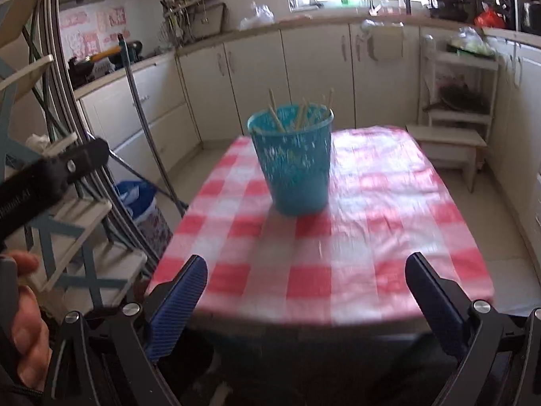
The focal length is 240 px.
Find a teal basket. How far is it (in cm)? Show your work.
Position in the image: (292, 158)
Edges: (259, 162), (330, 158)
Size in pixels = sqrt((330 - 259)**2 + (162 - 158)**2) = 71 px
True size ~ 11.1 cm
Distance from the camera = focal length * true size / size in pixels = 240 * 11.1 / 71 = 37.5 cm
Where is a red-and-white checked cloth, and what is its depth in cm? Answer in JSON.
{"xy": [334, 266], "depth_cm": 31.9}
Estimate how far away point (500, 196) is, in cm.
96.2
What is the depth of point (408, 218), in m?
0.370
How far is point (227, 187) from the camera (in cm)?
49.9
